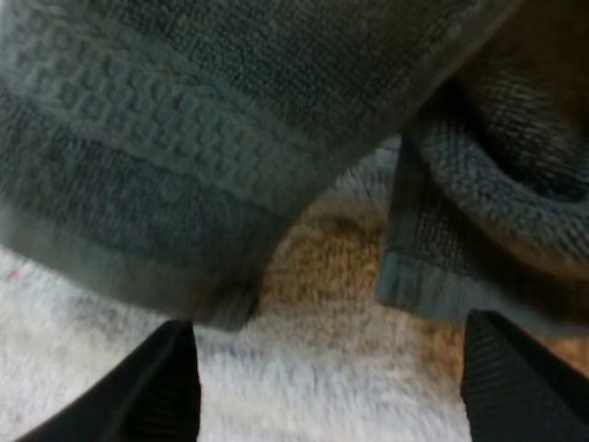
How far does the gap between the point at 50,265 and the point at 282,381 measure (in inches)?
3.45

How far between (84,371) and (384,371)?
10.7cm

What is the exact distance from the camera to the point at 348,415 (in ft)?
0.59

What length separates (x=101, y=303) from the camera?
0.651 ft

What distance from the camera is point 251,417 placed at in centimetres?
18.9

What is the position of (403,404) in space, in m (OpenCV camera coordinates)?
(0.032, 0.055, 0.177)

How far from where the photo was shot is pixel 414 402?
176 millimetres

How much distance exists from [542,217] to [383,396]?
2.86 inches

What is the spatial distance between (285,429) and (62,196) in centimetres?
10.4

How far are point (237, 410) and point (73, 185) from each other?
0.09m

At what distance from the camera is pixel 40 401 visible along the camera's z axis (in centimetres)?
20.8

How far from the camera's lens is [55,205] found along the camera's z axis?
18.0 centimetres

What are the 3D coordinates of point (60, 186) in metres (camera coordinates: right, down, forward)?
(-0.075, -0.013, 0.177)

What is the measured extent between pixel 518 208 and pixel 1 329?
18.4cm

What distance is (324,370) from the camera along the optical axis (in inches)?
7.15

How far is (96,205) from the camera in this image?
0.589ft

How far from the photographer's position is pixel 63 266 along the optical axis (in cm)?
19.1

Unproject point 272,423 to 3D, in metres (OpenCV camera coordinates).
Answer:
(-0.009, 0.064, 0.187)
